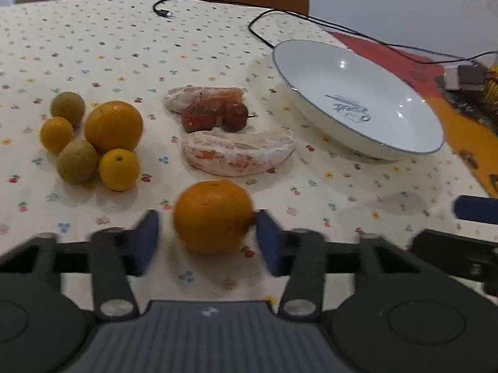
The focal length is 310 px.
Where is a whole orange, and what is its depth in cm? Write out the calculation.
Position in the image: (213, 213)
Edges: (212, 180), (212, 252)
Size in pixels = 252 - 180 = 72 px
Actual size ≈ 3.6 cm
Depth = focal length × actual size / size in pixels = 310 × 3.6 / 72 = 15.5 cm
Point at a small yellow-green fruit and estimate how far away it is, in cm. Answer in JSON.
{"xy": [78, 160], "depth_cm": 17.8}
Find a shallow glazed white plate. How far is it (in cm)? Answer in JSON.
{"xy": [358, 102], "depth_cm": 34.0}
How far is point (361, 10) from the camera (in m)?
1.052
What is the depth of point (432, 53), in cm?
78.3
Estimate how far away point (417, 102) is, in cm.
32.3
